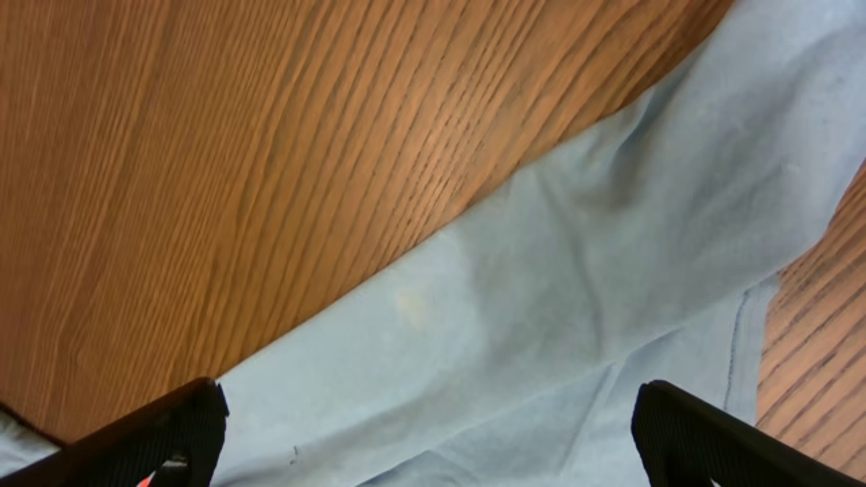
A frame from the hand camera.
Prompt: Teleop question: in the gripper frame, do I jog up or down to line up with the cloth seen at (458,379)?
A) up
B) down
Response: B

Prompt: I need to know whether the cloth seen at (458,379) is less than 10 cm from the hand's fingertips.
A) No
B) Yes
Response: A

